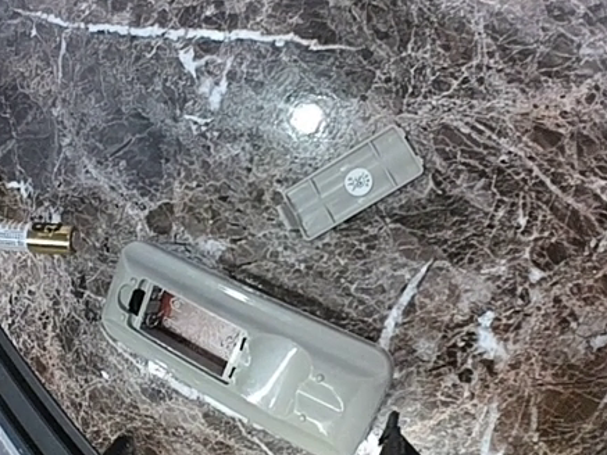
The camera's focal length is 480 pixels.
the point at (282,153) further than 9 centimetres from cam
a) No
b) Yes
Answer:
b) Yes
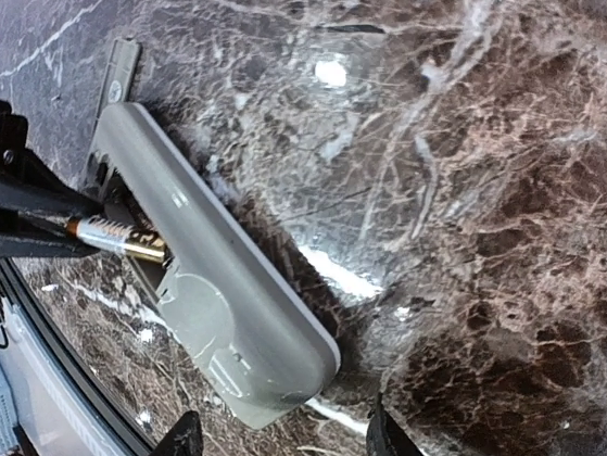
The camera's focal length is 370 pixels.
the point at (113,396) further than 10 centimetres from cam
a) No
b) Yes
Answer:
b) Yes
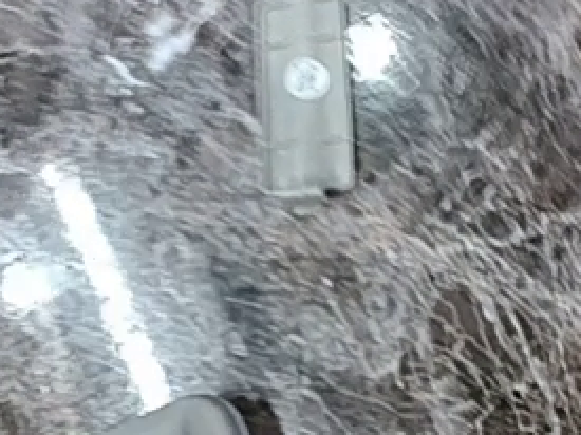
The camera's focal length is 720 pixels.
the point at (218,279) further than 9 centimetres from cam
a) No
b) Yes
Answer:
b) Yes
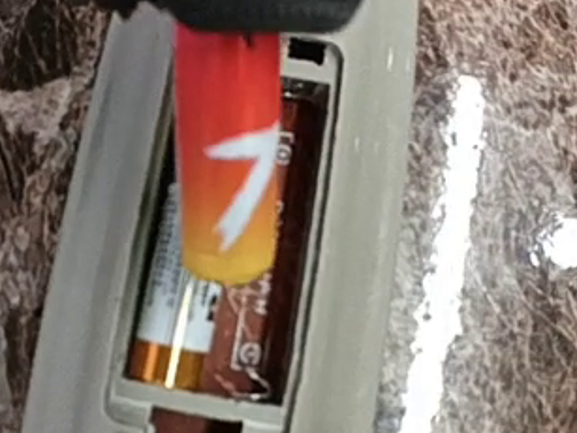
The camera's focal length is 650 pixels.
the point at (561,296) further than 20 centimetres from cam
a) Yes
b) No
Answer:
b) No
